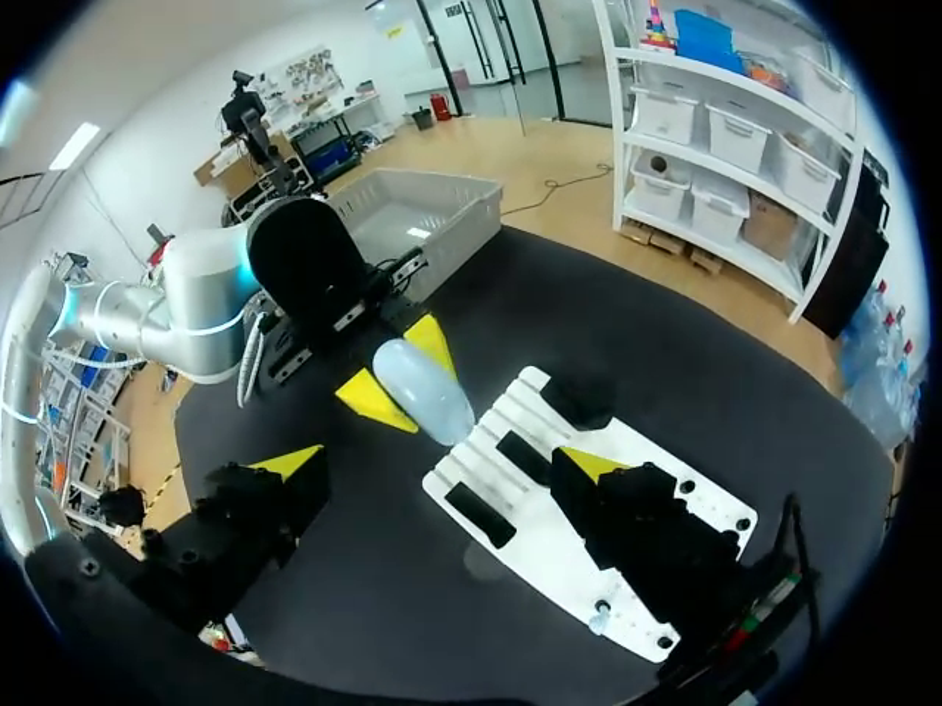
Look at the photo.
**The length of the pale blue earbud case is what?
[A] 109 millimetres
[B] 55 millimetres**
B

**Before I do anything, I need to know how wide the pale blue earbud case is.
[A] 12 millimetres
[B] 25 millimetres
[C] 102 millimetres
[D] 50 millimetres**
B

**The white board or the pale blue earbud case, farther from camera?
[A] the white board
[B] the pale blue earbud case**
A

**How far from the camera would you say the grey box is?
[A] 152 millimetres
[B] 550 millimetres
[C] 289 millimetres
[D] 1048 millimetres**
B

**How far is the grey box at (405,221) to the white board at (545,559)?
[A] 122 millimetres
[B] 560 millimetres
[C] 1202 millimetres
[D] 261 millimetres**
B

